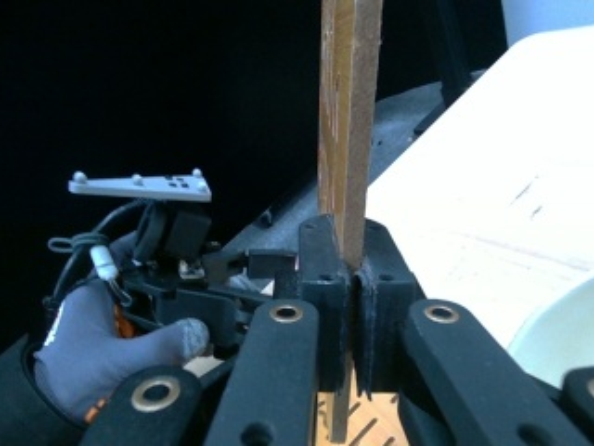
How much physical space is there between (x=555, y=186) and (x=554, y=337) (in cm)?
22.8

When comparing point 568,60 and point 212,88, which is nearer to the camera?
point 568,60

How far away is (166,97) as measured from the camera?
3.898 ft

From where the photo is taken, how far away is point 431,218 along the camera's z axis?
349mm

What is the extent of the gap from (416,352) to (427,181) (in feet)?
1.13

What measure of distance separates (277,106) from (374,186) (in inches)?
43.26

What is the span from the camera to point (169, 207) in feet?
0.82

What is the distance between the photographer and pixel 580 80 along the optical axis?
1.285 feet

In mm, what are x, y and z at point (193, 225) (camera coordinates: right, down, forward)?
(-65, 2, 258)

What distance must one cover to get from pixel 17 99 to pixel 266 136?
756 millimetres

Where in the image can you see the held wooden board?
(349, 119)

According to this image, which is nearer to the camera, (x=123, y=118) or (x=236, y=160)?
(x=123, y=118)

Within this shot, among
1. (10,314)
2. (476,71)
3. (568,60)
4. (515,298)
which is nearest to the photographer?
(515,298)

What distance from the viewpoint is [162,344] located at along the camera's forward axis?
0.23 meters

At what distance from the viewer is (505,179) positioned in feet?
1.11

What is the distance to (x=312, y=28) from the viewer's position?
140.3 cm

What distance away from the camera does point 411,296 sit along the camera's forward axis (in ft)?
0.25

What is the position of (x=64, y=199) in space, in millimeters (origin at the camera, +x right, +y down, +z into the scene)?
(-630, -63, 1097)
